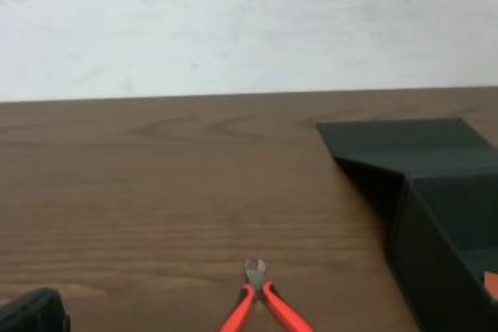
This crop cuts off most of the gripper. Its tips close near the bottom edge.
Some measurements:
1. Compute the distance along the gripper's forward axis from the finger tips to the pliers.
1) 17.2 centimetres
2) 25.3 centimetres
1
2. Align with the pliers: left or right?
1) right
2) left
2
